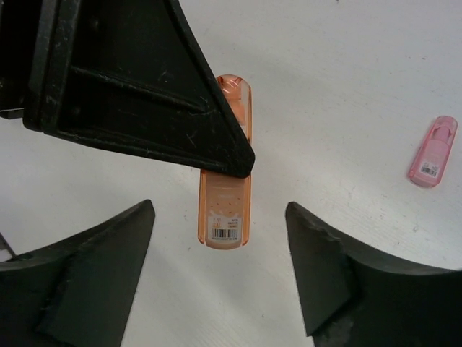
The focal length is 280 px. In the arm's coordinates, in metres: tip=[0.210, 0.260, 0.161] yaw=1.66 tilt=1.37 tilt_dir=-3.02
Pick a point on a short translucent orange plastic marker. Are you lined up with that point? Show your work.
Short translucent orange plastic marker: pixel (224, 194)
Where the gripper would land if lowered vertically: (219, 209)
Gap right in the picture ≈ 0.005 m
Gap up in the picture ≈ 0.002 m
Picture right, in the arm's axes = (cos(yaw), sin(yaw)) = (cos(1.66), sin(1.66)) = (-0.089, 0.996)
Picture up, in the arm's axes = (-sin(yaw), cos(yaw)) = (-0.996, -0.089)
Move = gap right · picture right + gap up · picture up = 0.005 · (-0.089, 0.996) + 0.002 · (-0.996, -0.089) = (-0.002, 0.005) m
New position = tip + move = (0.210, 0.260) + (-0.002, 0.005) = (0.208, 0.265) m
Length of the move = √((-0.002)² + 0.005²) = 0.005 m
Lined up (within 0.02 m)? 0.005 < 0.02, so yes
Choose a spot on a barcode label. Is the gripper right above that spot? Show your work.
Barcode label: pixel (219, 234)
Where the gripper would land if lowered vertically: (219, 209)
Gap right in the picture ≈ 0.001 m
Gap up in the picture ≈ -0.015 m
Picture right, in the arm's axes = (cos(yaw), sin(yaw)) = (cos(1.66), sin(1.66)) = (-0.089, 0.996)
Picture up, in the arm's axes = (-sin(yaw), cos(yaw)) = (-0.996, -0.089)
Move = gap right · picture right + gap up · picture up = 0.001 · (-0.089, 0.996) + (-0.015) · (-0.996, -0.089) = (0.015, 0.002) m
New position = tip + move = (0.210, 0.260) + (0.015, 0.002) = (0.225, 0.262) m
Length of the move = √(0.015² + 0.002²) = 0.015 m
Lined up (within 0.02 m)? 0.015 < 0.02, so yes
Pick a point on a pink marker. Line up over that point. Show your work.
Pink marker: pixel (427, 169)
Where the gripper would land if lowered vertically: (219, 209)
Gap right in the picture ≈ 0.176 m
Gap up in the picture ≈ 0.080 m
Picture right, in the arm's axes = (cos(yaw), sin(yaw)) = (cos(1.66), sin(1.66)) = (-0.089, 0.996)
Picture up, in the arm's axes = (-sin(yaw), cos(yaw)) = (-0.996, -0.089)
Move = gap right · picture right + gap up · picture up = 0.176 · (-0.089, 0.996) + 0.080 · (-0.996, -0.089) = (-0.095, 0.168) m
New position = tip + move = (0.210, 0.260) + (-0.095, 0.168) = (0.115, 0.428) m
Length of the move = √((-0.095)² + 0.168²) = 0.193 m
Lined up to begin with (within 0.02 m)? 0.193 ≥ 0.02, so no
